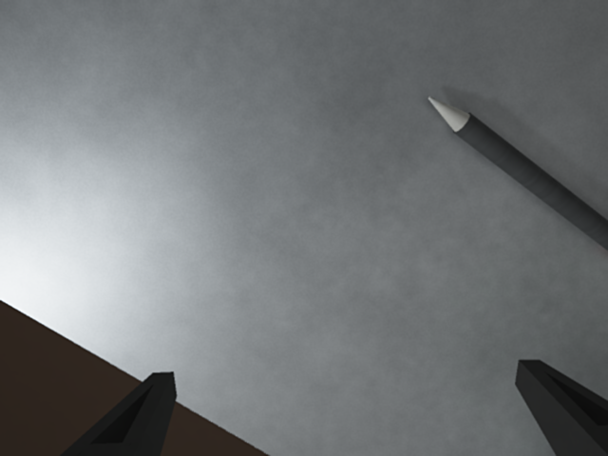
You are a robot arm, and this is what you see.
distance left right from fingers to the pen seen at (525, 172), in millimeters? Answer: 79 millimeters to the right.
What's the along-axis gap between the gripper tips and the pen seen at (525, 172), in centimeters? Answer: 9.2 centimeters more.
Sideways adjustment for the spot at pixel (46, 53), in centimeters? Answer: Around 10.8 centimeters to the left.
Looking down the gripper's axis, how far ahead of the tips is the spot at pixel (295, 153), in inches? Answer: 4.2 inches in the pointing direction.
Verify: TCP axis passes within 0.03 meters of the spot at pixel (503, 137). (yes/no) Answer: No
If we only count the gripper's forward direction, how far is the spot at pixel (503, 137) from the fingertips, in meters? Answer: Looks like 0.102 meters.
